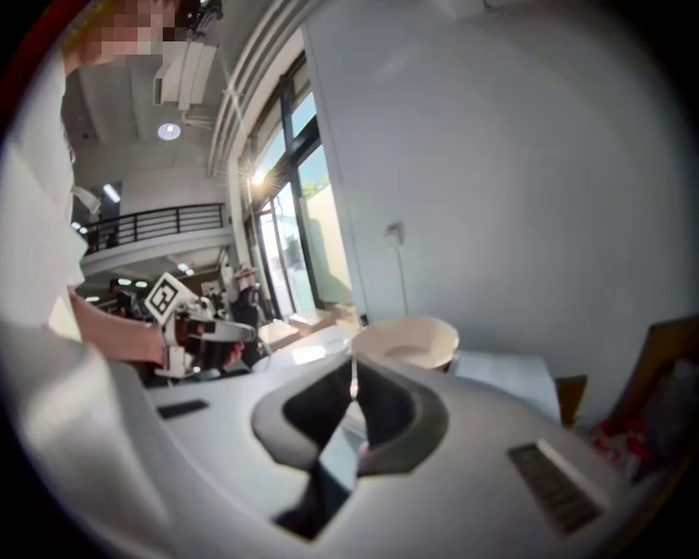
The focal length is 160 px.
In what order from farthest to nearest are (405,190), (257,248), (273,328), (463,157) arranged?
(257,248)
(273,328)
(405,190)
(463,157)

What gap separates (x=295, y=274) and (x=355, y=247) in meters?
1.404

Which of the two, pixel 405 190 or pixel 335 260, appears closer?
pixel 405 190

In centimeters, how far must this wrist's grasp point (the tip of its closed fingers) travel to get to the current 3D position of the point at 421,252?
77.7

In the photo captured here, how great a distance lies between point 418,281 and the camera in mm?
818

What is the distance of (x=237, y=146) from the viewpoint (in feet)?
9.651

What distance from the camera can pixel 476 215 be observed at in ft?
1.868

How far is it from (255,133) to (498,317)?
4909 millimetres

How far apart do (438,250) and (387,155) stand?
0.575 m

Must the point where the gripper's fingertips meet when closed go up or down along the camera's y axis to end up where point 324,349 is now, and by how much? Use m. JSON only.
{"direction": "down", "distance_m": 0.333}

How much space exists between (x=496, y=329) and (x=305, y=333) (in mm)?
1315

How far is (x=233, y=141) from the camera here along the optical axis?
277.6 centimetres

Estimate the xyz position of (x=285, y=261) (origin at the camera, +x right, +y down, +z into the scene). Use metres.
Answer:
(-0.992, -0.207, 2.344)

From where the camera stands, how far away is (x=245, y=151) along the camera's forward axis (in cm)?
309.0

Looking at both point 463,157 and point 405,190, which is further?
point 405,190

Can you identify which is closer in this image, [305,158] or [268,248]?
[305,158]

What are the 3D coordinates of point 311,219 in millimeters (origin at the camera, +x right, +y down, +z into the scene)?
(-450, -617, 1750)

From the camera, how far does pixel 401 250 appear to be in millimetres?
853

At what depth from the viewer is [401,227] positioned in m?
0.823

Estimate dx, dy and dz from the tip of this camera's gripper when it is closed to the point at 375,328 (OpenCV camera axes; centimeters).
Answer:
(8.5, 12.7, 43.5)

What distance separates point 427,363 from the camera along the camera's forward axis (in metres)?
0.446

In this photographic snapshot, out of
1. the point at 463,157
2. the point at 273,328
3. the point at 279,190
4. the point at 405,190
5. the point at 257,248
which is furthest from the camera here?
the point at 257,248

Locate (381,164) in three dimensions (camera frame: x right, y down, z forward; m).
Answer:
(0.162, -0.614, 0.801)

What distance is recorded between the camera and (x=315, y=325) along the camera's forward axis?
1.323 metres

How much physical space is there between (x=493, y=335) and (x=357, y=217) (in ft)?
3.211

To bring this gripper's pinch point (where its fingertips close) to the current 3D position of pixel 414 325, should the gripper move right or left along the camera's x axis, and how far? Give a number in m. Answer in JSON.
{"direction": "right", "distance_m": 0.218}

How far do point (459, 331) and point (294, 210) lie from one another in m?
1.945
